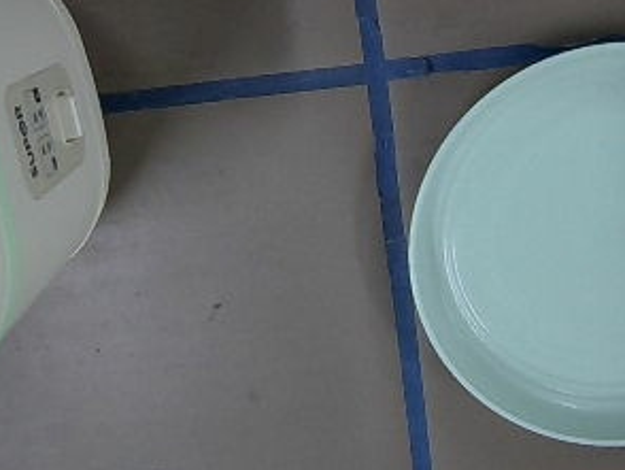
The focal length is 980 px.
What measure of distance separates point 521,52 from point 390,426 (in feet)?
0.680

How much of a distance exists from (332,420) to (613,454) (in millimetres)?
148

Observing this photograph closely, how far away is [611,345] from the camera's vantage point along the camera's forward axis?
1.606 feet

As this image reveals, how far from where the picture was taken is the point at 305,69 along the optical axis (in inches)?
18.41

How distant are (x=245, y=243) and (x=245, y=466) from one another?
0.125m

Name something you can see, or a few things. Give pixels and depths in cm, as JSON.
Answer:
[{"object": "small side panel", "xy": [49, 132], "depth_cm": 38.0}]

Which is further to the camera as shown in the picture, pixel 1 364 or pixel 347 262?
pixel 1 364

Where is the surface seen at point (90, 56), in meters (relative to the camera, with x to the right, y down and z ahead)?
(-0.106, -0.086, 0.475)

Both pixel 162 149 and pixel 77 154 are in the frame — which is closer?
pixel 77 154

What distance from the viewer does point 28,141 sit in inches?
14.19

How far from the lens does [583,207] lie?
1.535 ft

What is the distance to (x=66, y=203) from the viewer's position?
0.393 metres

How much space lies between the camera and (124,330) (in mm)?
522

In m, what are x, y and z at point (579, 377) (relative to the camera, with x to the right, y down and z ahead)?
(0.134, 0.072, 0.496)

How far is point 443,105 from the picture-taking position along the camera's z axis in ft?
1.530

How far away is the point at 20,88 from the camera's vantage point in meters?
0.363

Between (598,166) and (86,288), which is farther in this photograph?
(86,288)

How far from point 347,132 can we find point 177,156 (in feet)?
0.277
